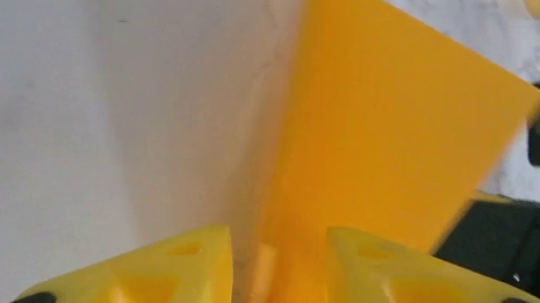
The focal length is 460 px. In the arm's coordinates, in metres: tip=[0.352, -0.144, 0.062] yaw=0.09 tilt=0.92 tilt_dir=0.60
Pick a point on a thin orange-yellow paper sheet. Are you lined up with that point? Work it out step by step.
Thin orange-yellow paper sheet: at (347, 167)
Going straight down, the gripper lands at: (141, 196)
Offset right in the image ≈ 0.054 m
Offset up in the image ≈ 0.005 m
Image right, in the arm's axes = (cos(yaw), sin(yaw)) = (cos(0.09), sin(0.09)) = (0.996, 0.090)
Image up, in the arm's axes = (-sin(yaw), cos(yaw)) = (-0.090, 0.996)
Move = offset right · image right + offset up · image up = 0.054 · (0.996, 0.090) + 0.005 · (-0.090, 0.996) = (0.053, 0.010) m
Goal = tip + move = (0.352, -0.144) + (0.053, 0.010) = (0.405, -0.134) m
Length of the move = √(0.053² + 0.010²) = 0.054 m
Lined up (within 0.02 m)? 0.054 ≥ 0.02, so no
